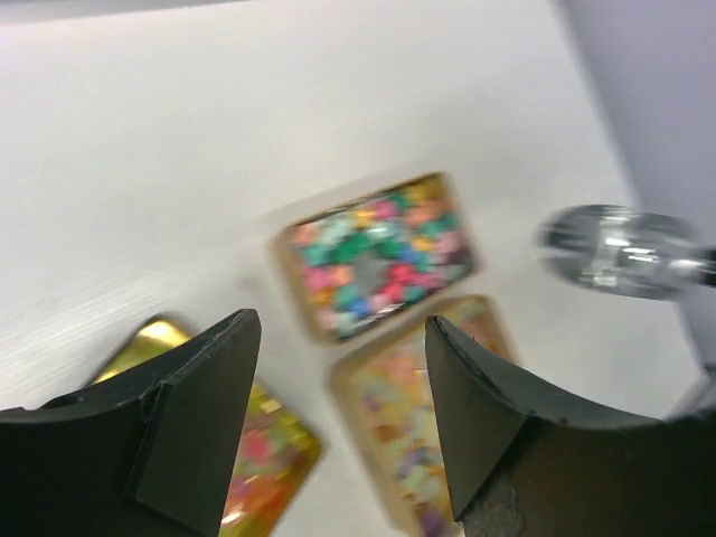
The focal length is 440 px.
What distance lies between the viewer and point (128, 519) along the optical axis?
0.072m

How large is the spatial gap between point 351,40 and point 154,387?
483 mm

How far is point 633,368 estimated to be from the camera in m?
0.629

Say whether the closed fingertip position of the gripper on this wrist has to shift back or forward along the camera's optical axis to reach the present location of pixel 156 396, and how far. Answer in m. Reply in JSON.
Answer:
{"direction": "back", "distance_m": 0.071}

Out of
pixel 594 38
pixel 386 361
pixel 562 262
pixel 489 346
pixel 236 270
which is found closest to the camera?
pixel 562 262

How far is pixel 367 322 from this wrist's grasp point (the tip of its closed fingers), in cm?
28.0

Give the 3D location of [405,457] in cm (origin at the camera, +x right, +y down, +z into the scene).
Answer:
(4.9, 17.9, 42.7)

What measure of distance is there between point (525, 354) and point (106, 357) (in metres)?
0.446

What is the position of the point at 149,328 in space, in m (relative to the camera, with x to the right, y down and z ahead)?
(-0.143, 0.038, 0.303)

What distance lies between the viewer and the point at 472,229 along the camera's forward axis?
20.53 inches

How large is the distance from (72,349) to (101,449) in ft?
1.047

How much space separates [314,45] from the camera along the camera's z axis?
45.5cm

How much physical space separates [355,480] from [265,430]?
10.8cm

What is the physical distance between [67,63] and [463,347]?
398mm

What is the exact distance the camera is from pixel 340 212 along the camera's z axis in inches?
16.88

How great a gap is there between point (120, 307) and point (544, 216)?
0.508 m

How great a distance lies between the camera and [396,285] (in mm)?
447

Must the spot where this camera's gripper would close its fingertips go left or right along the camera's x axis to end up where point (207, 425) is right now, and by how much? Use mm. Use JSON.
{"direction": "left", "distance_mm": 30}

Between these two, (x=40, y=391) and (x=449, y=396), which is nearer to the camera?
(x=449, y=396)

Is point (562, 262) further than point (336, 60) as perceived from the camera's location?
No

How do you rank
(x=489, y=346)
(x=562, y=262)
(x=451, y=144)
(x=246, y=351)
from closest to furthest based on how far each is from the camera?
(x=246, y=351)
(x=562, y=262)
(x=489, y=346)
(x=451, y=144)

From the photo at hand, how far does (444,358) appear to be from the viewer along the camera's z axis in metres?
0.118

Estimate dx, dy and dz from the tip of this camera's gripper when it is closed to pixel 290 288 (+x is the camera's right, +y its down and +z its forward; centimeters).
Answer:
(-5.5, -0.4, 25.6)

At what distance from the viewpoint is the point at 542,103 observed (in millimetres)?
612

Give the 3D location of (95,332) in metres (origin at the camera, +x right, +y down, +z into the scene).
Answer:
(-0.199, 0.045, 0.334)

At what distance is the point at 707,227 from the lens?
0.667 metres

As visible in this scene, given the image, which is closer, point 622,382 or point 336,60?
point 336,60
